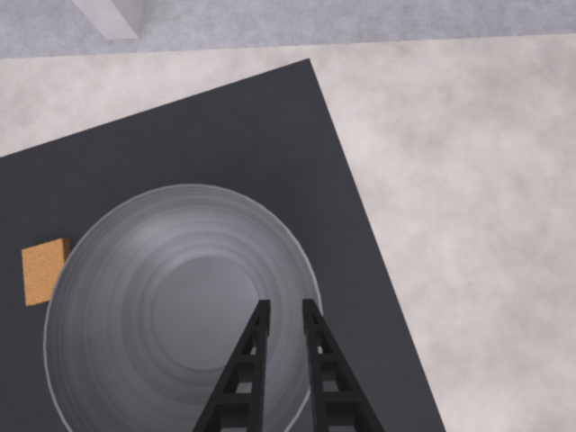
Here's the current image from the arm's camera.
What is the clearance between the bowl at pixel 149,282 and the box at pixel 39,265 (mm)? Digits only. 52
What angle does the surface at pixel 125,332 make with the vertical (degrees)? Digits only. 57
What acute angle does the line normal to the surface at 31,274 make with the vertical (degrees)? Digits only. 0
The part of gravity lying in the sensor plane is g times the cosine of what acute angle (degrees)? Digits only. 79
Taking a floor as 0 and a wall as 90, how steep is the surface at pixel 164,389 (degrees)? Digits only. 33
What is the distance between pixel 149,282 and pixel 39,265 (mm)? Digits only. 122
